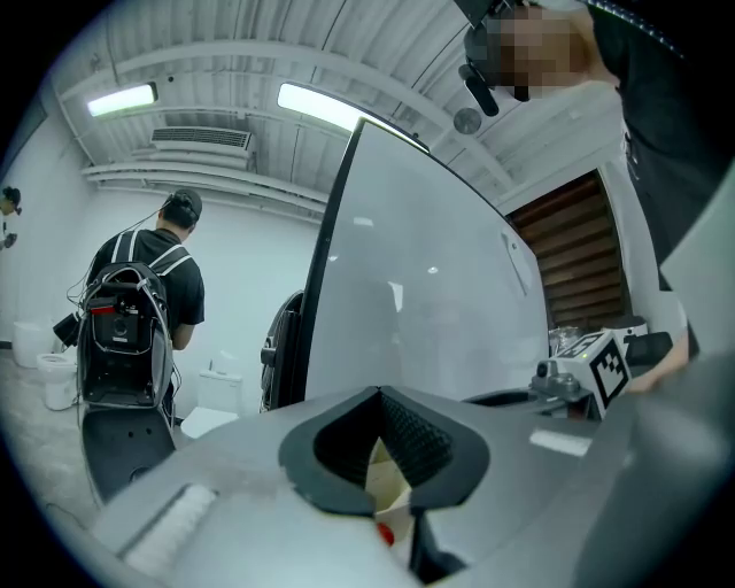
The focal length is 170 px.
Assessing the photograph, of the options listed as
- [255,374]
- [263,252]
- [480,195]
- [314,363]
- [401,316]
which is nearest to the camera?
[314,363]

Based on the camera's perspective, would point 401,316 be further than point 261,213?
No

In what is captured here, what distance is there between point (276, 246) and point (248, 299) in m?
0.746

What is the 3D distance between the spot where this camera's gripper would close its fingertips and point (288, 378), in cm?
13.8

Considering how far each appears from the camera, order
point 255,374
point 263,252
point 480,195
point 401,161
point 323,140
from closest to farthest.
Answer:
1. point 401,161
2. point 480,195
3. point 323,140
4. point 255,374
5. point 263,252

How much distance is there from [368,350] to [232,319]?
6.823 feet

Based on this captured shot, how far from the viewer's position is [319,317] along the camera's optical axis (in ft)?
0.736

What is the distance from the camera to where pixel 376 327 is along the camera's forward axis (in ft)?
0.855

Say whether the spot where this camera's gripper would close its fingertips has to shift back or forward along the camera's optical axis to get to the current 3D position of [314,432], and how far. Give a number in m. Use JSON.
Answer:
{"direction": "back", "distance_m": 0.055}

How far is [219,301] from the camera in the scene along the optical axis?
1605mm

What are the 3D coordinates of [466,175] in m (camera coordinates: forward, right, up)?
(1.540, 1.066, 1.307)

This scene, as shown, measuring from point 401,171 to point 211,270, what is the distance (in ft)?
7.530

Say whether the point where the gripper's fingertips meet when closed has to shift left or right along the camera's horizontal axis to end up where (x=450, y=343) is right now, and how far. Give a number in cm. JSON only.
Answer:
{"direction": "right", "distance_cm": 15.6}

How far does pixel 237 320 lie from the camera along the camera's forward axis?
5.430 feet

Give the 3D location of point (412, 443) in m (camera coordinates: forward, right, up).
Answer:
(0.068, 0.021, -0.074)

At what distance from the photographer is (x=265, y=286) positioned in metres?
1.881

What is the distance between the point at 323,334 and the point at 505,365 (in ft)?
1.741

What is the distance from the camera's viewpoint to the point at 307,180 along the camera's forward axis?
1.840 metres

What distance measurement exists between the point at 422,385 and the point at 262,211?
2.649 m

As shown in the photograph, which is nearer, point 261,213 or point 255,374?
point 255,374

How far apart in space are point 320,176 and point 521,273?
84.62 inches

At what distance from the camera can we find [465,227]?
44.3cm

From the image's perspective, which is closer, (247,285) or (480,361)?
(480,361)

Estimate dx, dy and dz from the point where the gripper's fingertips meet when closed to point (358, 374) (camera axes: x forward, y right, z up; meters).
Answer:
(0.124, -0.024, -0.063)

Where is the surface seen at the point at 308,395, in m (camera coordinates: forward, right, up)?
(0.195, -0.078, -0.130)

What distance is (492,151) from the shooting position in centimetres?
117.4

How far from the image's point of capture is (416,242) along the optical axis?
336 mm
